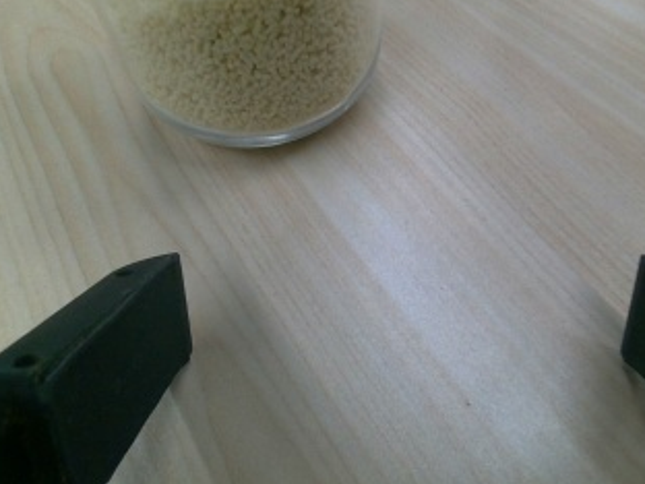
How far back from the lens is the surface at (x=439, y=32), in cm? 13.6 centimeters
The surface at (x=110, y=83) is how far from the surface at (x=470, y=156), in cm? 10.3 centimeters
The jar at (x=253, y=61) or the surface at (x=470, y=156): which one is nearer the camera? The jar at (x=253, y=61)
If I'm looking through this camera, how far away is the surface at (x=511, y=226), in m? 0.103 meters
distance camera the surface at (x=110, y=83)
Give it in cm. 13.3 centimeters
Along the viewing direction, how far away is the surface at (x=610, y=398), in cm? 8.4 centimeters
